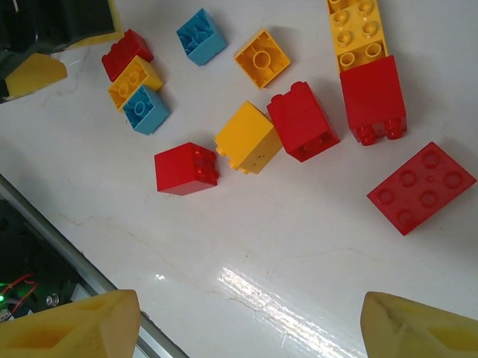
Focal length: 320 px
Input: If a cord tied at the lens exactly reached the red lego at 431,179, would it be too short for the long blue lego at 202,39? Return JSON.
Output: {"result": "yes"}
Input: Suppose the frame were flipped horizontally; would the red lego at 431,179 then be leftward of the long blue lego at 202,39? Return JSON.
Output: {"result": "yes"}
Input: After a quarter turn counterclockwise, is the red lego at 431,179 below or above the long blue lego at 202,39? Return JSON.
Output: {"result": "above"}
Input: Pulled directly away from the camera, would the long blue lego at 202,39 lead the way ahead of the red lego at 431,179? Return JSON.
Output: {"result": "yes"}
